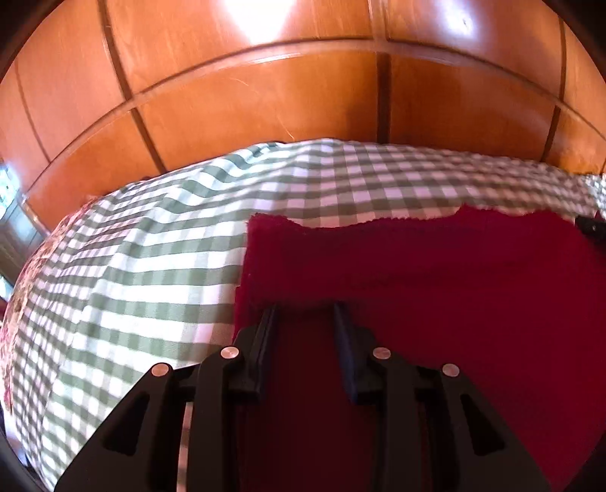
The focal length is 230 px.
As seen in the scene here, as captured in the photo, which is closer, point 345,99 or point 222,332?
point 222,332

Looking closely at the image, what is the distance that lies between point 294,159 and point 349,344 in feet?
0.757

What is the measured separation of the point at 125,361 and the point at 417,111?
1.509ft

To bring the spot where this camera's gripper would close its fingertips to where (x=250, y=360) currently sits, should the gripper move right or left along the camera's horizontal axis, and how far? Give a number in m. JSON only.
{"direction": "left", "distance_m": 0.018}

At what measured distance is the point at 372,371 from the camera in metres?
0.072

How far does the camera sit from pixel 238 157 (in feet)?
0.917

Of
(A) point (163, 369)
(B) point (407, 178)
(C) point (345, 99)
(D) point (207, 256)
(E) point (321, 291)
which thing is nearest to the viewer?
(A) point (163, 369)

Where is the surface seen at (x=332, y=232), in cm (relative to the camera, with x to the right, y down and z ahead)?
(1.9, -1.5, 15.4)

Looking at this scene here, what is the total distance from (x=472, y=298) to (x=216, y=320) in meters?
0.160

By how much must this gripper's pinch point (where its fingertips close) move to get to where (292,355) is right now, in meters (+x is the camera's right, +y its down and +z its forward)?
(-0.005, 0.014, -0.023)

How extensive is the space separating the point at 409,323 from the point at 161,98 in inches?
17.24

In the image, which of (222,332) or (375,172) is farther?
(375,172)

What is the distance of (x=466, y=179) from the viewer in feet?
0.630

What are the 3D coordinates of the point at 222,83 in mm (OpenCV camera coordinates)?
(-118, -254, 261)

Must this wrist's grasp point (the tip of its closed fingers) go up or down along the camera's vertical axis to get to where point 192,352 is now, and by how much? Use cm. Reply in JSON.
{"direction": "down", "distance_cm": 2.7}

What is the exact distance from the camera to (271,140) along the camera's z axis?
0.342m

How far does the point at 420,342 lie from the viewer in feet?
0.339

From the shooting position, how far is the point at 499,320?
0.098 meters

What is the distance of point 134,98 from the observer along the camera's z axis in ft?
0.829

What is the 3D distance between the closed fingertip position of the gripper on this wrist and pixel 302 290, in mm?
15

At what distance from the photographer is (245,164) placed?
277mm

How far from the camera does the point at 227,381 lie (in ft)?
0.213

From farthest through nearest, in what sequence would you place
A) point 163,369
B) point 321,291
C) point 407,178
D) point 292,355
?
point 407,178 > point 321,291 > point 292,355 > point 163,369

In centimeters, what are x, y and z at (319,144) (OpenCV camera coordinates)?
(2.2, -14.7, 28.6)

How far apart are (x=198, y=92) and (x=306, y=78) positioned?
6.52 inches

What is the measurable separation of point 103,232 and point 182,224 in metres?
0.178
